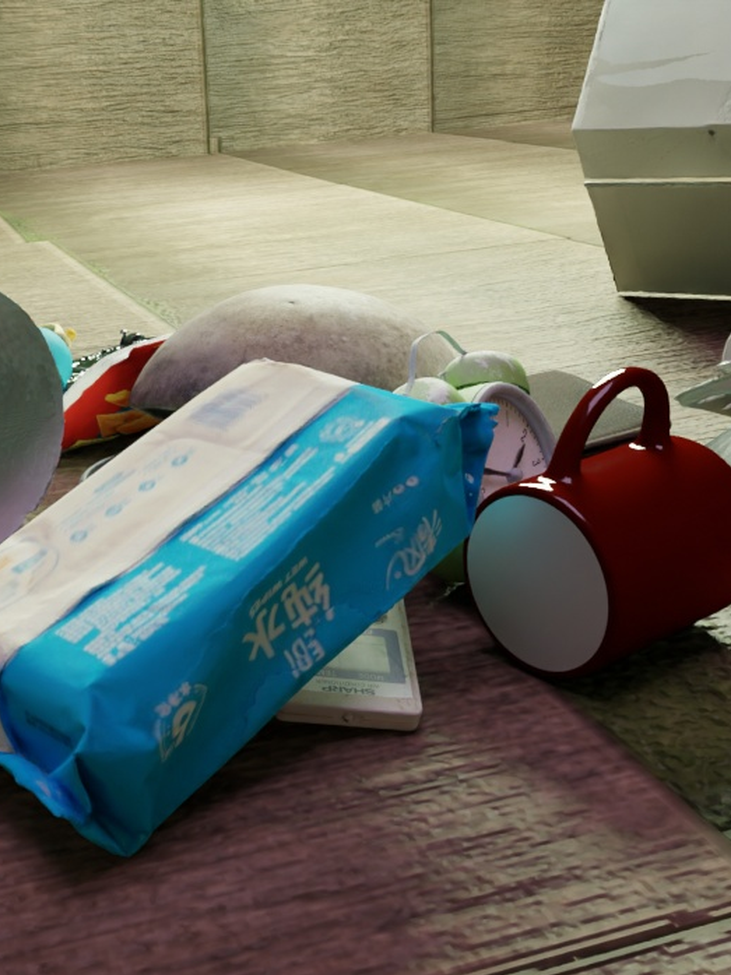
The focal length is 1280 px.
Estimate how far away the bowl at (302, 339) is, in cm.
63.6
